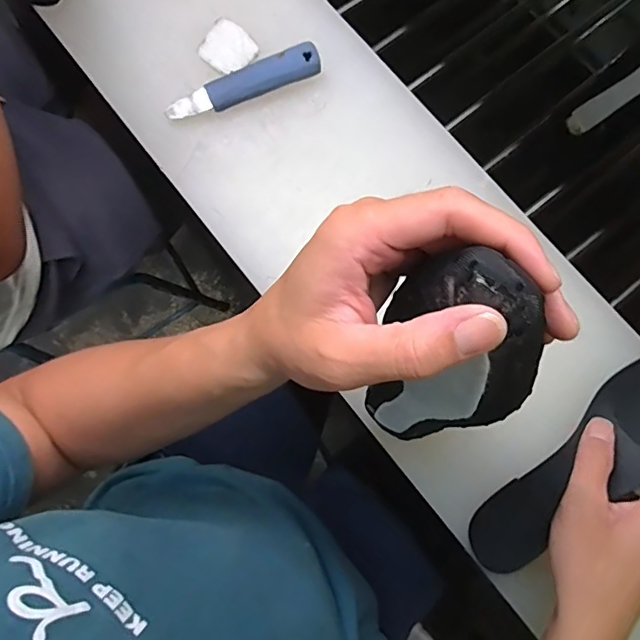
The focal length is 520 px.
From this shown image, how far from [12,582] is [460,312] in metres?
0.229

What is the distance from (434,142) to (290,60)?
0.162 m

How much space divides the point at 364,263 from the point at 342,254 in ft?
0.034

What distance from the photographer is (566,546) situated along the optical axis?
344mm

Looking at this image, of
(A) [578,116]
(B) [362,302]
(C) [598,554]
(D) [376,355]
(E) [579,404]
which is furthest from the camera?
(A) [578,116]

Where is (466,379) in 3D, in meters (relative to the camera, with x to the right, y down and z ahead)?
(0.070, 0.027, 0.240)

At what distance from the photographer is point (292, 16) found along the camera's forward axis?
526 millimetres

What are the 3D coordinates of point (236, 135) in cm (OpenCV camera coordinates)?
(-7.9, -18.3, 50.6)

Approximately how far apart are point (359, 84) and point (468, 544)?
430 millimetres

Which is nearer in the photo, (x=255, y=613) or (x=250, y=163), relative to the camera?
(x=255, y=613)

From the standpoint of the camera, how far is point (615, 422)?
38.6cm

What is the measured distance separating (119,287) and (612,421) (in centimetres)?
79.1

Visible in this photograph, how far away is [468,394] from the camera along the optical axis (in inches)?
9.86

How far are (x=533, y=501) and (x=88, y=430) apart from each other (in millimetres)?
325

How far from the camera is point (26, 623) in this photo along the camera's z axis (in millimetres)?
236

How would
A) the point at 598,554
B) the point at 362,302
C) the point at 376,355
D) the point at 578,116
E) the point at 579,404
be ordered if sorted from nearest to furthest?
the point at 376,355 → the point at 362,302 → the point at 598,554 → the point at 579,404 → the point at 578,116

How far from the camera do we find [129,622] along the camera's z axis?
0.268 meters

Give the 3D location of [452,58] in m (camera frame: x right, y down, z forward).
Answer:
(0.157, -0.307, 0.574)

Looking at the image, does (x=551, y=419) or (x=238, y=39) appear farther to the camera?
(x=238, y=39)

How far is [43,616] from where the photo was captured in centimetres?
24.3

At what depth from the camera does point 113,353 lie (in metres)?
0.362

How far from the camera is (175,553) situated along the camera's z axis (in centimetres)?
33.2
